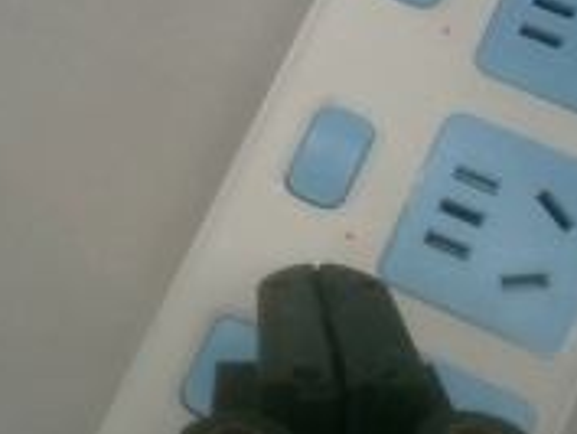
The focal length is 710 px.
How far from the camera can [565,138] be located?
12.7 centimetres

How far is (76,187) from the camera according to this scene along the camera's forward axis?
0.523 feet

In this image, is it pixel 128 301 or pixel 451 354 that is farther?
pixel 128 301

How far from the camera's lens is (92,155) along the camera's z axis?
16.1 centimetres

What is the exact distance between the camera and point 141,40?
0.17m

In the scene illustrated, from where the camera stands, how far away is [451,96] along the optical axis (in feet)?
0.42

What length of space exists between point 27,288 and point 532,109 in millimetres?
110

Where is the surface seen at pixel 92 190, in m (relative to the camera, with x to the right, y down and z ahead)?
(-0.044, -0.006, 0.159)

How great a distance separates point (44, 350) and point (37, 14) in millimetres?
80

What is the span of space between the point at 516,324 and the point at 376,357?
1.90 inches

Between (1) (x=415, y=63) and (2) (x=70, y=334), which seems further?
(2) (x=70, y=334)

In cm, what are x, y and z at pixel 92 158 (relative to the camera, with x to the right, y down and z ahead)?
(-4.5, -1.3, 16.1)

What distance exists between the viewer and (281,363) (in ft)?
0.26

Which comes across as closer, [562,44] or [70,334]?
[562,44]

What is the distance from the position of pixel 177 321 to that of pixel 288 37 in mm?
75

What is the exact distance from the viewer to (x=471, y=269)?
0.12 m

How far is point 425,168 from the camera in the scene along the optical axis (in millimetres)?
127

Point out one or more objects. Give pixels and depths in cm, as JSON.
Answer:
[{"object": "blue switch", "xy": [220, 341], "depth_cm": 12.0}, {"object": "power strip", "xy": [265, 210], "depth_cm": 12.6}]
